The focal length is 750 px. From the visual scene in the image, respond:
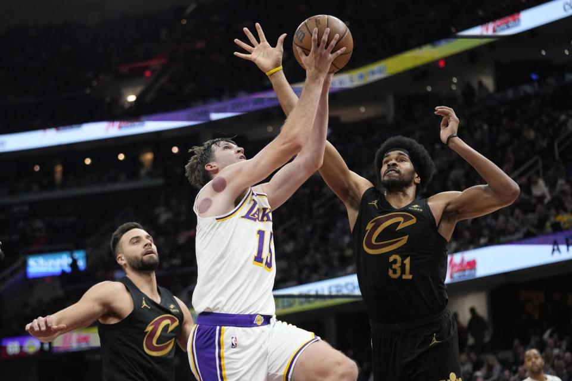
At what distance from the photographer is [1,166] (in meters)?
33.7

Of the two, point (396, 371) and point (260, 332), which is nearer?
point (260, 332)

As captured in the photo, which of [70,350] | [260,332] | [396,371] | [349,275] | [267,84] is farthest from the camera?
[267,84]

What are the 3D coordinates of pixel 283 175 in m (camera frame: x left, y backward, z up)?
(0.02, -5.00, 0.10)

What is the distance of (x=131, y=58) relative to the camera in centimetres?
3388

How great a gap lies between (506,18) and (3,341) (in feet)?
59.1

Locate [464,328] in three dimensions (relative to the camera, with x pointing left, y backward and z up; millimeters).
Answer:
(-4187, -17531, -3251)

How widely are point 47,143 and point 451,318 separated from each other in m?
26.7

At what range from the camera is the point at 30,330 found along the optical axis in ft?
15.9

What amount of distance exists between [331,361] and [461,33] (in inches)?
793

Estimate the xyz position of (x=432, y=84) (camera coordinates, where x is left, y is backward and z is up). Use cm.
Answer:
(-520, -2655, 378)

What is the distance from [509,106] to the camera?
21344 mm

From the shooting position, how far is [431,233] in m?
5.41

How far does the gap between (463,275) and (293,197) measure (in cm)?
943

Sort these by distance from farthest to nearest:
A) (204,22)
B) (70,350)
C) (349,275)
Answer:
(204,22) > (70,350) > (349,275)

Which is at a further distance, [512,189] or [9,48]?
[9,48]

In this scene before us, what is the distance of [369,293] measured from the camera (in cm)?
536

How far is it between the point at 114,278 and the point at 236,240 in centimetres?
2007

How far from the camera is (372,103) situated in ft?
93.6

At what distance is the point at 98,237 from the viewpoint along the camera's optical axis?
2914 cm

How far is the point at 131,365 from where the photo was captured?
18.8ft

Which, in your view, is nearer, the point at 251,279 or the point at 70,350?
the point at 251,279

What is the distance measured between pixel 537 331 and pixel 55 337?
13.5 meters
